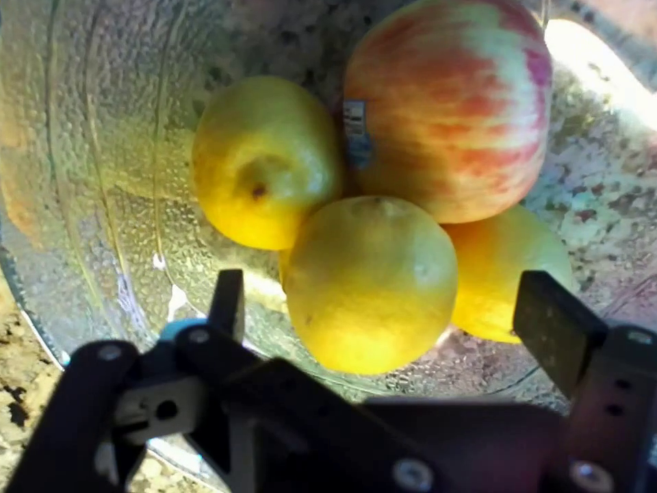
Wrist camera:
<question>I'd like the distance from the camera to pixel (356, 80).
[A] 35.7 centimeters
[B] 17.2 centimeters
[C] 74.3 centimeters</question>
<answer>B</answer>
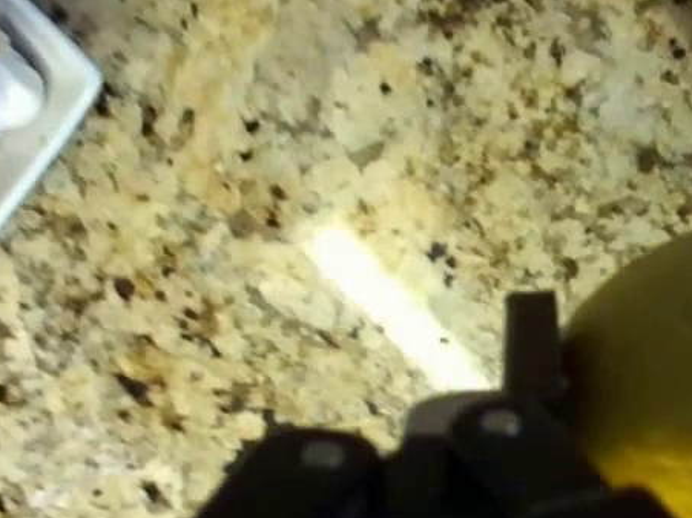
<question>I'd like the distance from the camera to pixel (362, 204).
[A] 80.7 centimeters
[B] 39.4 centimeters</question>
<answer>B</answer>
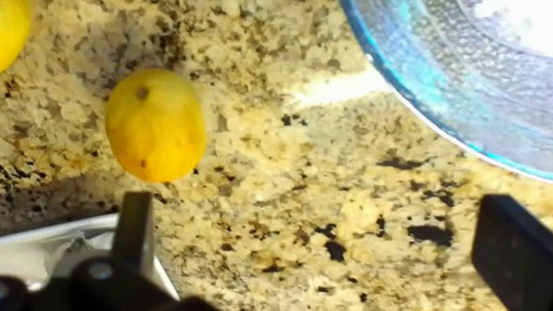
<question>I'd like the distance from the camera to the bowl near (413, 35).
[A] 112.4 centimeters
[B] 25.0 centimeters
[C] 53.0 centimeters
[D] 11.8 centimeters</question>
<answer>B</answer>
